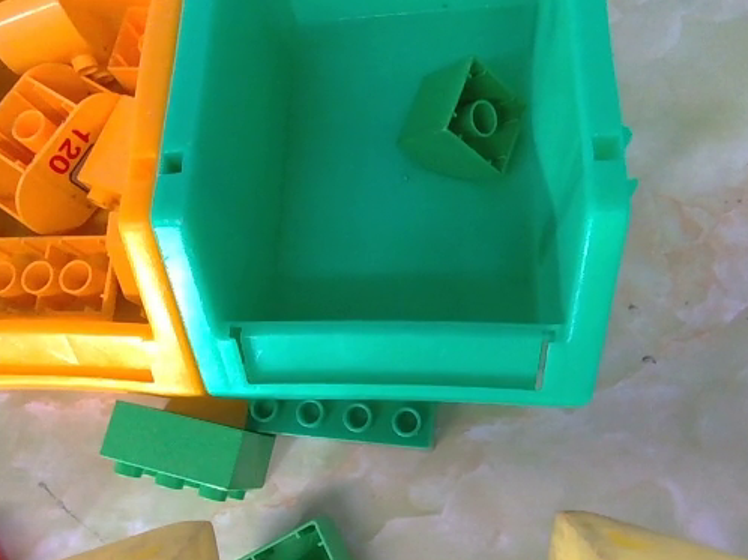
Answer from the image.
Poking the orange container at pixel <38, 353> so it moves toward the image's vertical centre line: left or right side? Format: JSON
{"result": "left"}
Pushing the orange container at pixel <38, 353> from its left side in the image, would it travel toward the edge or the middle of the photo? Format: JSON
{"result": "the middle"}
